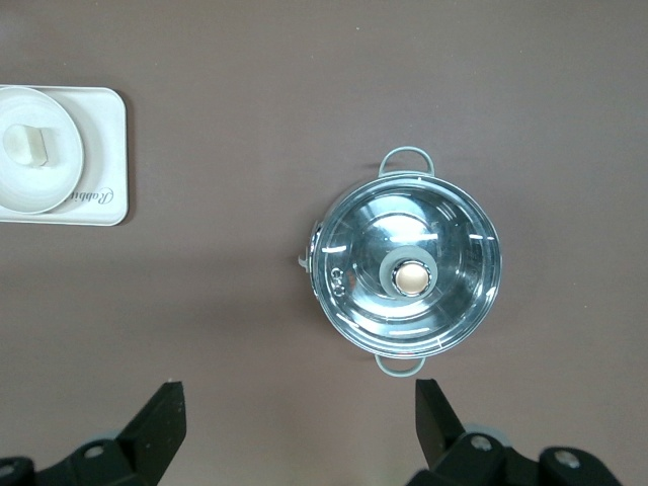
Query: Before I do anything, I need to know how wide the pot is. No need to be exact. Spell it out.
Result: Twenty-four centimetres.
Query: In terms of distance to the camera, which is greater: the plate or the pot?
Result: The plate.
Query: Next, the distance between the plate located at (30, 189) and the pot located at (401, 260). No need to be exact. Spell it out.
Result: Sixty-two centimetres.
